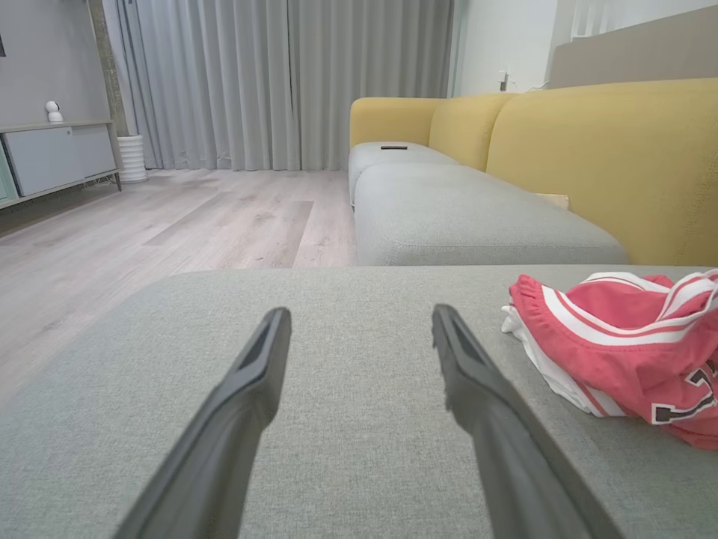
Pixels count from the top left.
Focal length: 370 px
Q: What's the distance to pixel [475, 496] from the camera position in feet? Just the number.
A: 0.7
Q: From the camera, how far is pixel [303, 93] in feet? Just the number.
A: 11.8
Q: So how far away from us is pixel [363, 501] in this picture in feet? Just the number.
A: 0.7
